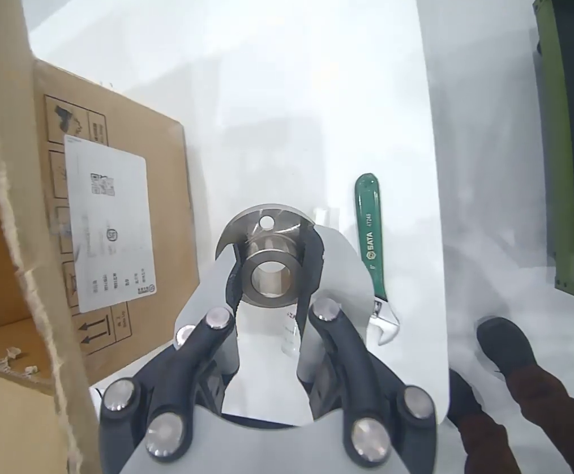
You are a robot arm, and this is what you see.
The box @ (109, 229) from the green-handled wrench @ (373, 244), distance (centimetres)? About 21.6 cm
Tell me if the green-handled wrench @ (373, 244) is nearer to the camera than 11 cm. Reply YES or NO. NO
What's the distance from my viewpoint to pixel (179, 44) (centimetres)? About 30.7 cm
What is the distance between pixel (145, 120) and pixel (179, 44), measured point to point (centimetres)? About 12.7 cm
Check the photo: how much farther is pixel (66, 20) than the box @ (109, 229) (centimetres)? About 16.4 cm
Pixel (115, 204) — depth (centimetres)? About 20.9 cm
